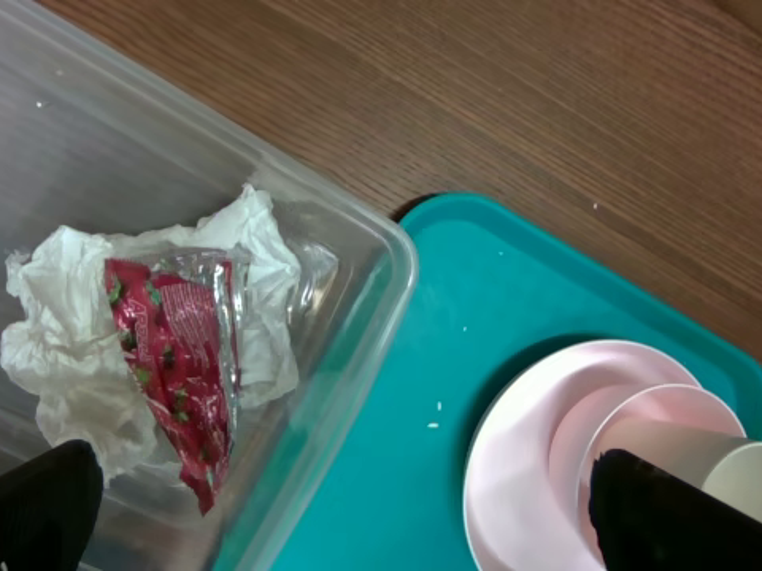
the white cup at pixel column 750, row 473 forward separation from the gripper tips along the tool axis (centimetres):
11.9
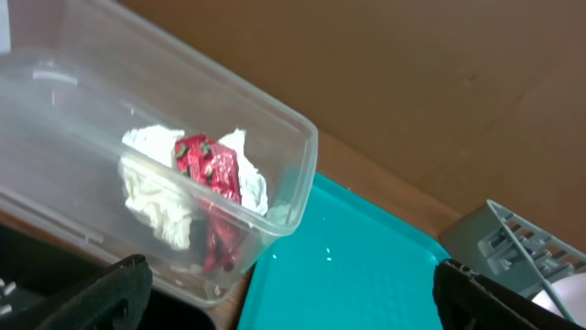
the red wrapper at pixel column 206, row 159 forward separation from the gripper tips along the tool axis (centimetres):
18.5
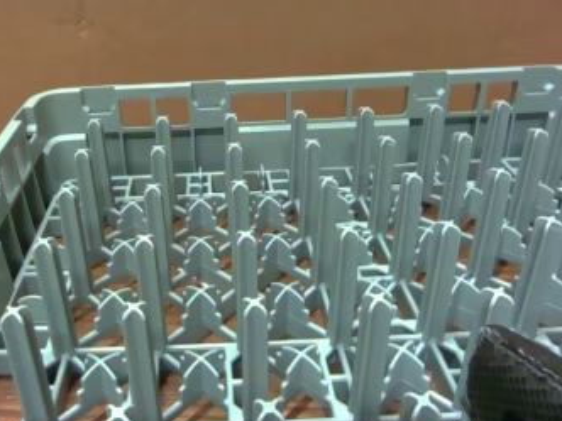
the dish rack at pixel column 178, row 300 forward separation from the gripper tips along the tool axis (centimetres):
21.5
